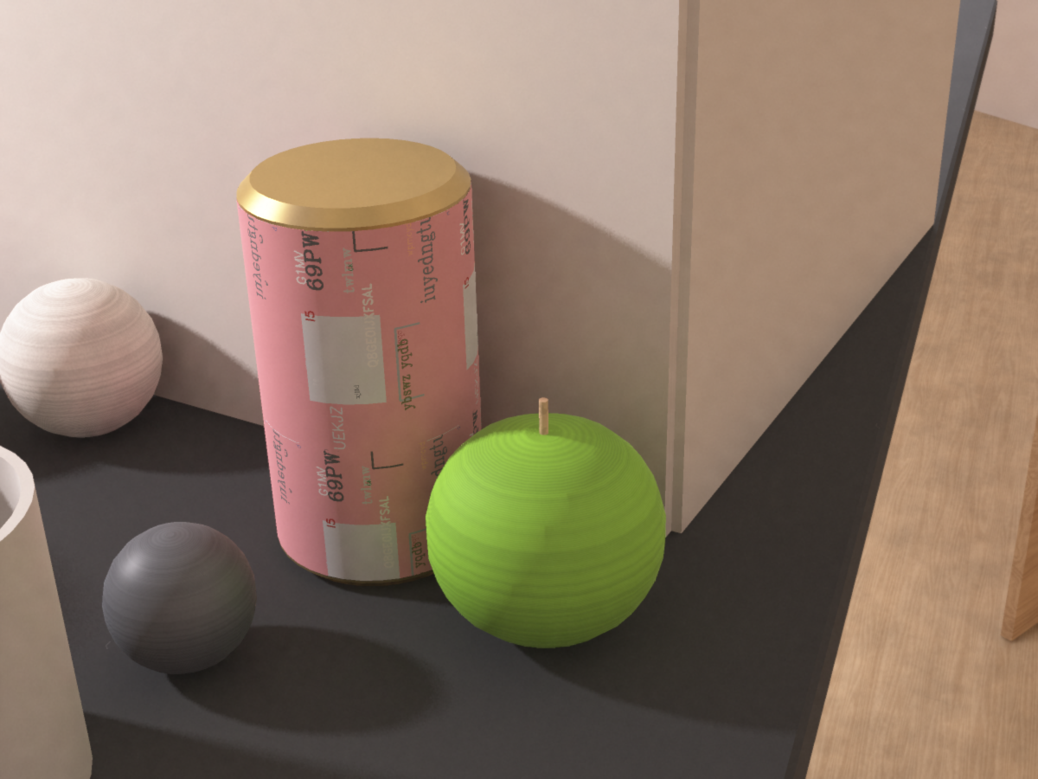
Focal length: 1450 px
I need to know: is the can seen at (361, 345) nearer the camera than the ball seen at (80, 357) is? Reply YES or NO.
YES
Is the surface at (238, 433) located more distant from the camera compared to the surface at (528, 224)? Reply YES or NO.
YES
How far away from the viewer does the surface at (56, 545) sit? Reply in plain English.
Approximately 46.3 centimetres.
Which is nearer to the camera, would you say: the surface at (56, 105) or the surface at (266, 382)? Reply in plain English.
The surface at (266, 382) sits closer.
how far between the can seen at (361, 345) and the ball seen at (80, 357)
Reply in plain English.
Roughly 14.1 centimetres.
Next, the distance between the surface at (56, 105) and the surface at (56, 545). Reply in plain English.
Looks like 15.8 centimetres.
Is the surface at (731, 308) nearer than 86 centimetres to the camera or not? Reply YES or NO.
YES
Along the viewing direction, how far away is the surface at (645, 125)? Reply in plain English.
39.8 centimetres.
